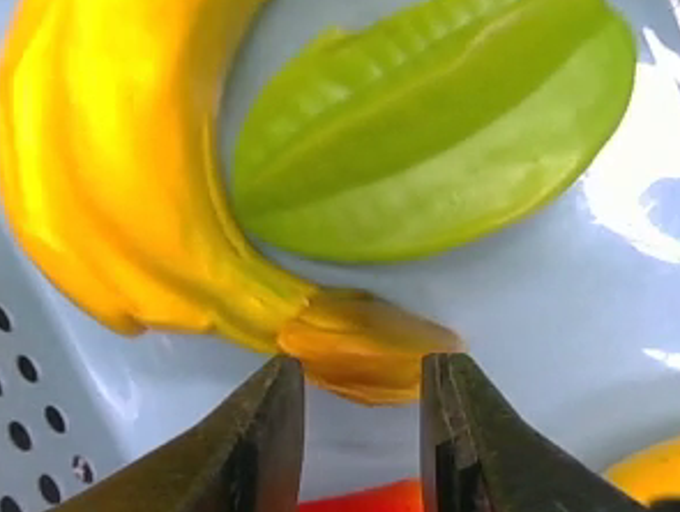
Q: Would you say the point at [568, 510] or the point at [35, 324] is farther from the camera?
A: The point at [35, 324]
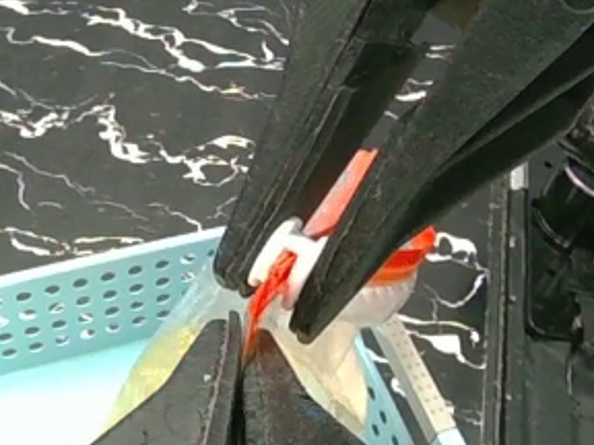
Q: Would you say the point at [504, 413] or the point at [229, 396] is farther from the camera?
A: The point at [504, 413]
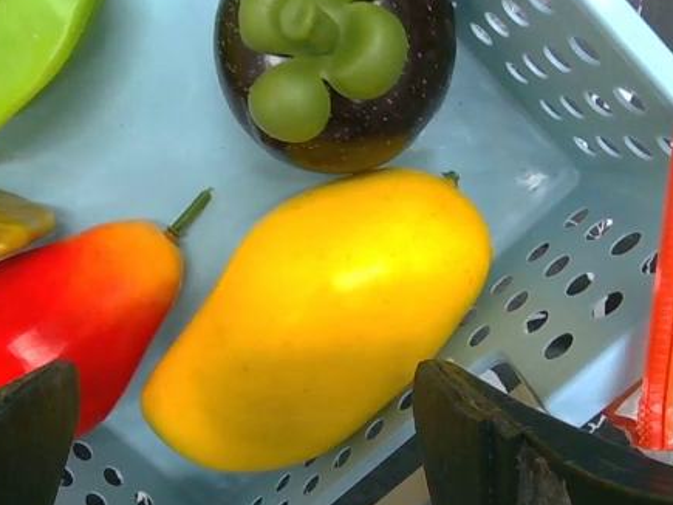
Q: Would you say the point at [93, 467] or the point at [274, 222] is farther from the camera?
A: The point at [93, 467]
